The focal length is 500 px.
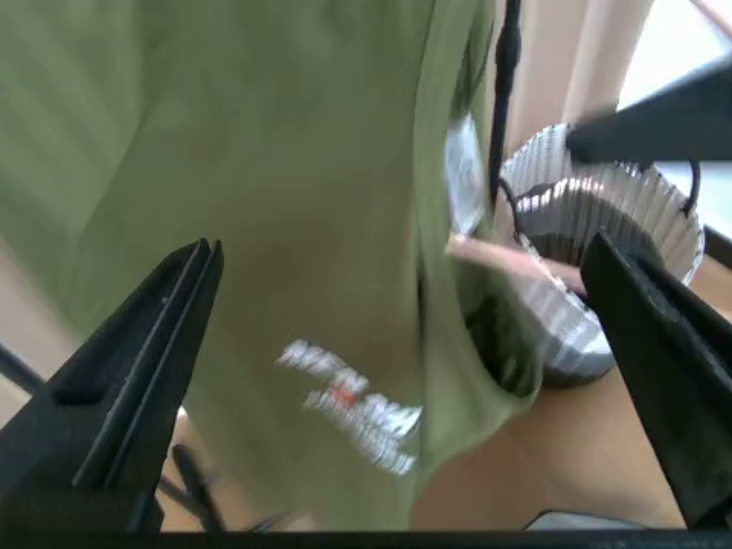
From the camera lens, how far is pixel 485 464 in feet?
3.662

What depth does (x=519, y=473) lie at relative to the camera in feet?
3.611

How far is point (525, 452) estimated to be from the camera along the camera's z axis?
1125 millimetres

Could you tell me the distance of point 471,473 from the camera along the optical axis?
1108mm

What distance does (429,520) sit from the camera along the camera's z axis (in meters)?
1.055

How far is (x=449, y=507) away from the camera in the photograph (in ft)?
3.518
